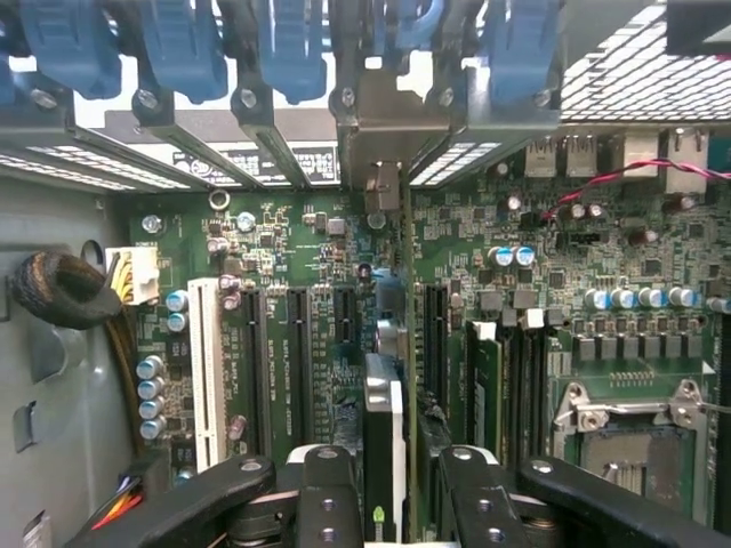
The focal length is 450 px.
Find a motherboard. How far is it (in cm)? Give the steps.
Pixel: (564, 333)
Opposite edges: (138, 367), (720, 332)
Size in pixels = √((720 − 138)² + (367 − 332)²) = 583 px
True size ≈ 27.4 cm
Depth = focal length × true size ÷ size in pixels = 450 × 27.4 ÷ 583 = 21.1 cm
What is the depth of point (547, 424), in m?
0.214
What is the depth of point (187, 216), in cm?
20.2
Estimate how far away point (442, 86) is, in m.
0.095
